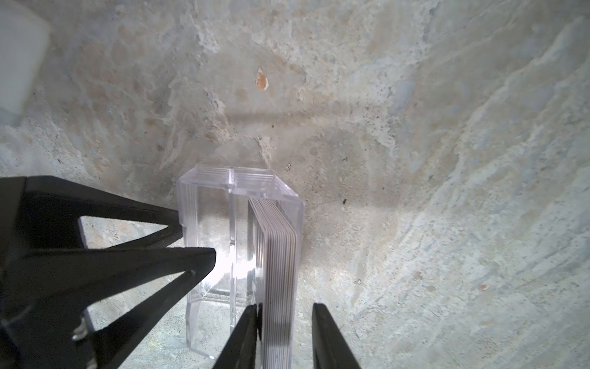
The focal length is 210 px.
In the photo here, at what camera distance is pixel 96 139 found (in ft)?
0.521

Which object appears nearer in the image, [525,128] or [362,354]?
[525,128]

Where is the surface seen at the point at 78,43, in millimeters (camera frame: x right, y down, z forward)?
(-143, -102, 144)

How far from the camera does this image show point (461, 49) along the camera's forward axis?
118 mm

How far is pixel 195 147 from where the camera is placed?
15.0cm

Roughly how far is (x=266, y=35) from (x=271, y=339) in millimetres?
157

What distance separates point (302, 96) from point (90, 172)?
17.4 centimetres

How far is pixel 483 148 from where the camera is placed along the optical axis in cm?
12.7

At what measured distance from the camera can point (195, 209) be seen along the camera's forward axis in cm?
15.6

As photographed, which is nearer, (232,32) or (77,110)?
(232,32)

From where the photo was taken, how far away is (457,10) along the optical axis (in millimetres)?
114

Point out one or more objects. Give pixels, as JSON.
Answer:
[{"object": "clear acrylic box", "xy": [224, 178]}]

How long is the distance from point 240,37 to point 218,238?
0.130 m

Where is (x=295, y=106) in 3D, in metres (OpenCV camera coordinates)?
(0.007, -0.057, 0.136)

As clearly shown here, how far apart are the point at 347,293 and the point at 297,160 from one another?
10.3 cm

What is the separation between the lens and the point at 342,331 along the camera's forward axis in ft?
0.552

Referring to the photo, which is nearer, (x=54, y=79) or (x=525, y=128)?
(x=525, y=128)

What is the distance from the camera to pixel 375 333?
16.5cm
